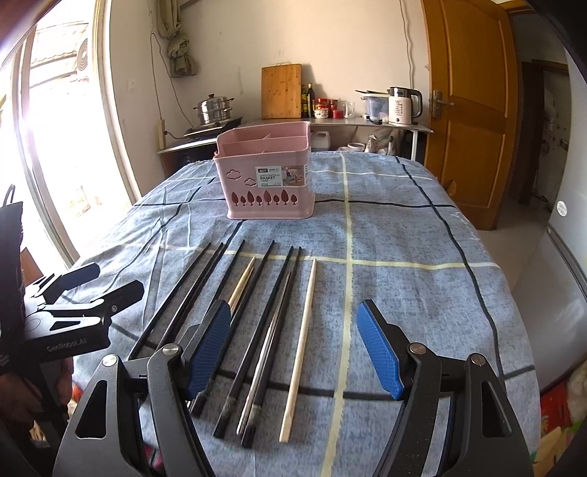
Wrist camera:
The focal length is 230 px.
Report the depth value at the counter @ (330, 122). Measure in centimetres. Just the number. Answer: 121
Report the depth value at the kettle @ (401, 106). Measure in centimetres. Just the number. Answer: 98
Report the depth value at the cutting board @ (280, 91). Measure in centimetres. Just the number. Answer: 139
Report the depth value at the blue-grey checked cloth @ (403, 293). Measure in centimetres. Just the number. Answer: 22
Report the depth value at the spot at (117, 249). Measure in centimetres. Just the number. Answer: 34
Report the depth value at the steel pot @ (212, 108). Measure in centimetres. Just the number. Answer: 129
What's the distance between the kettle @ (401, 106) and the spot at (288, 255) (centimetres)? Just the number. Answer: 122
